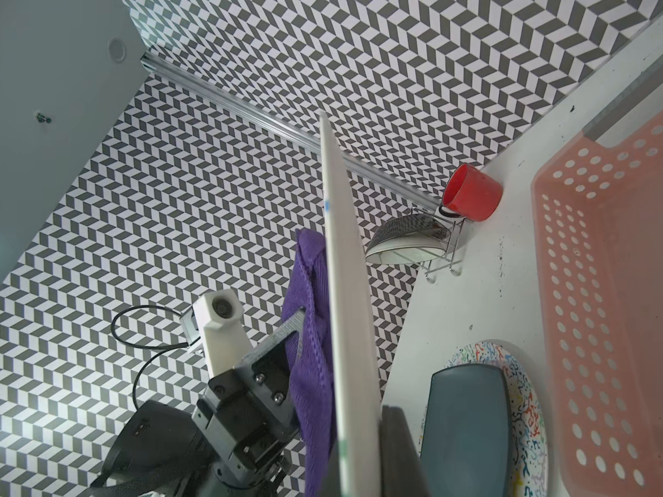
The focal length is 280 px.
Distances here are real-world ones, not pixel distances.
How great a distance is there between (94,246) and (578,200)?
0.958 metres

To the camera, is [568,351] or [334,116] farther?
[334,116]

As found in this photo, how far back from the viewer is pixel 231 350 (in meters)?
0.256

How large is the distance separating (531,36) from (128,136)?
931mm

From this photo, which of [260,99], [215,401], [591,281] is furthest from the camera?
[260,99]

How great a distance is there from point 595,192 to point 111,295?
36.76 inches

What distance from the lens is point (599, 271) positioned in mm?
247

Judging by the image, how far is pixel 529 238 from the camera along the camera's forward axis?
0.392 meters

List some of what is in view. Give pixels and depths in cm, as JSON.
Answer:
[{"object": "pink perforated basket", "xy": [626, 301], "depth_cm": 23.1}]

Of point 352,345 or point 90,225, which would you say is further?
point 90,225

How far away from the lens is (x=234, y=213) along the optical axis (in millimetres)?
800

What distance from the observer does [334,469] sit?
0.063 m

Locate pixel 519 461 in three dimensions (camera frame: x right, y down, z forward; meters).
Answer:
(0.197, 0.209, 0.274)

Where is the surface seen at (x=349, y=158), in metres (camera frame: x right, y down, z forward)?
(0.060, -0.255, 0.856)

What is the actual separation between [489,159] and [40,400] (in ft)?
3.704

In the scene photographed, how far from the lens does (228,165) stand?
82.6cm

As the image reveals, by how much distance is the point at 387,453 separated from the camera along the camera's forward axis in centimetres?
6.8

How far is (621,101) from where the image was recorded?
23.2cm
